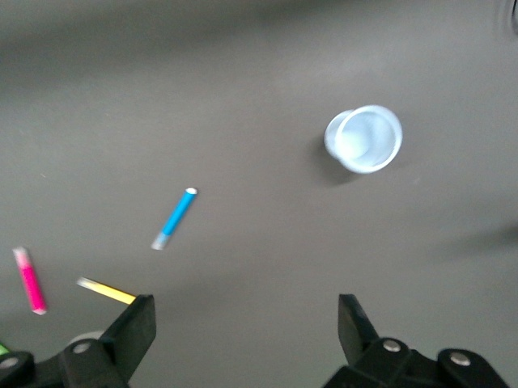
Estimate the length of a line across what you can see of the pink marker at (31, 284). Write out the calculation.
True size ≈ 14.2 cm
Edges: (19, 247), (41, 314)
Size in the image = sqrt((41 - 19)^2 + (314 - 247)^2) = 71 px
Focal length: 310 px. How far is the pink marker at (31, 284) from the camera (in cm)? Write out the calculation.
Distance = focal length * true size / size in the image = 310 * 14.2 / 71 = 62.0 cm
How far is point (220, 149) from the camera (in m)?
0.543
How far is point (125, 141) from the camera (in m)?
0.545
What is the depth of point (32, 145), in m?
0.552
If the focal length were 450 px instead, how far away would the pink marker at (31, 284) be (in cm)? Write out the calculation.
Distance = focal length * true size / size in the image = 450 * 14.2 / 71 = 90.0 cm
